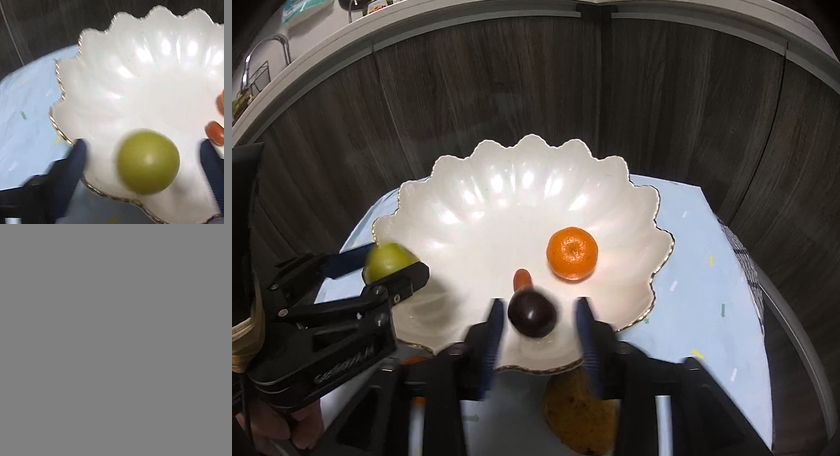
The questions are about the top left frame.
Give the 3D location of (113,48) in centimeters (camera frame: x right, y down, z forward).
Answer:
(0.1, -8.1, 24.5)

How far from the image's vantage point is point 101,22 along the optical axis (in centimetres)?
41.5

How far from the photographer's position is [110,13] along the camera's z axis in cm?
41.5

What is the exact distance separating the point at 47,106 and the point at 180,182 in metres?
0.184

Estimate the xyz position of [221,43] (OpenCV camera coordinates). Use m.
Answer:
(0.159, -0.098, 0.240)

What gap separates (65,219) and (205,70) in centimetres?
25.6

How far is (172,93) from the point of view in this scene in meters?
0.237

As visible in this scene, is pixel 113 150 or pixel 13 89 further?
pixel 13 89

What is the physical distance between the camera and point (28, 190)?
0.074 m

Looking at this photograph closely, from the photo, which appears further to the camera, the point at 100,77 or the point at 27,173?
the point at 100,77

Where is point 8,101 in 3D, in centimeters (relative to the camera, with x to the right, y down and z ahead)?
(-15.3, -1.1, 25.9)

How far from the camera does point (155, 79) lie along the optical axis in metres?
0.253

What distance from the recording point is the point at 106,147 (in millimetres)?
189

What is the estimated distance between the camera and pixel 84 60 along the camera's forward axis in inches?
8.59

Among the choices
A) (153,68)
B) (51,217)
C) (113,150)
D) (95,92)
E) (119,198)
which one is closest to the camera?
(51,217)

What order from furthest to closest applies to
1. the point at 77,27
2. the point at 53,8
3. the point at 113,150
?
the point at 77,27 > the point at 53,8 > the point at 113,150

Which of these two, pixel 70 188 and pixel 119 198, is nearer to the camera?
pixel 70 188

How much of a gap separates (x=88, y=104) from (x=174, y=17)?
0.179m

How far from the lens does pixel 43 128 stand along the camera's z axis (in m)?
0.229

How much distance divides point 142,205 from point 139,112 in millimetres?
124

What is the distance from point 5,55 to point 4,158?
0.666ft

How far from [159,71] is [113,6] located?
9.74 inches

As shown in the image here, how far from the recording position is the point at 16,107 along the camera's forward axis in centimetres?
25.2
